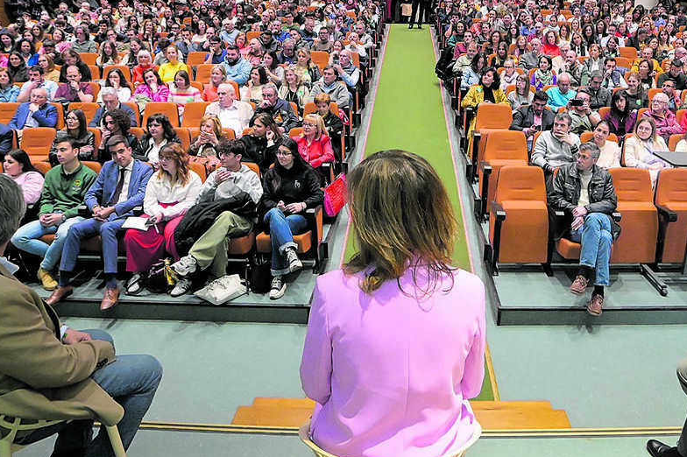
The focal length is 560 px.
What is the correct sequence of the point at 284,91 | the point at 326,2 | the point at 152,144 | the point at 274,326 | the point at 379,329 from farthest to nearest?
the point at 326,2
the point at 284,91
the point at 152,144
the point at 274,326
the point at 379,329

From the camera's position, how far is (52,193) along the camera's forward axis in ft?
13.7

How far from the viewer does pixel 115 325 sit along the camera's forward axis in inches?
144

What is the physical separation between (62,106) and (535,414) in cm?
537

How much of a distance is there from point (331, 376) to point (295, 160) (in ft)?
9.35

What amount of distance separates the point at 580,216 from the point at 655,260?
32.0 inches

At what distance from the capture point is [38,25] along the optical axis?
420 inches

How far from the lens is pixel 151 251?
3781 mm

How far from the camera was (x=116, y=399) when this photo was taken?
2038 millimetres

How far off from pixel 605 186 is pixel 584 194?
0.15 meters

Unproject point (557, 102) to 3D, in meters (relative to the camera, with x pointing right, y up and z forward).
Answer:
(2.57, 1.51, 6.22)

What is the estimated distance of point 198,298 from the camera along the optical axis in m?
3.64

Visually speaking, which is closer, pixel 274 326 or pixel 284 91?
pixel 274 326

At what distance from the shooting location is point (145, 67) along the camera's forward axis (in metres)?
7.52

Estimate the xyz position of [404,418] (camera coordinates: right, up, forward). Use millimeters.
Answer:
(143, -407, 1251)

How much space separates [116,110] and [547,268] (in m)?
3.97

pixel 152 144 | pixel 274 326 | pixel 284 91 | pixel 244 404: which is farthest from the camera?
pixel 284 91

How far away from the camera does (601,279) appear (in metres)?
3.37

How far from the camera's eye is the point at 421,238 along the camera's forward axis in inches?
45.5

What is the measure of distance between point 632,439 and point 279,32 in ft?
31.1

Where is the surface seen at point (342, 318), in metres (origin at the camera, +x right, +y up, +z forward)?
(0.01, -0.18, 1.19)

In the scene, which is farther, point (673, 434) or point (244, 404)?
point (244, 404)

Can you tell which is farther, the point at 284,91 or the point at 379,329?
the point at 284,91
